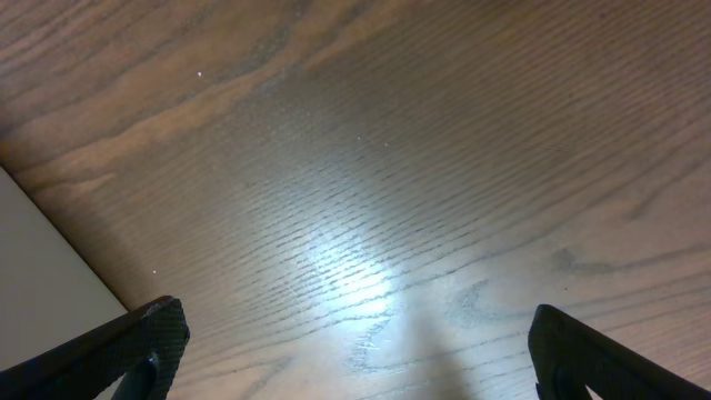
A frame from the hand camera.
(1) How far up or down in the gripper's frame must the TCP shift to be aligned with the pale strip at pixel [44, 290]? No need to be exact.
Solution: down: 72 mm
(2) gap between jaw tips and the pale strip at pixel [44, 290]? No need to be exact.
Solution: approximately 227 mm
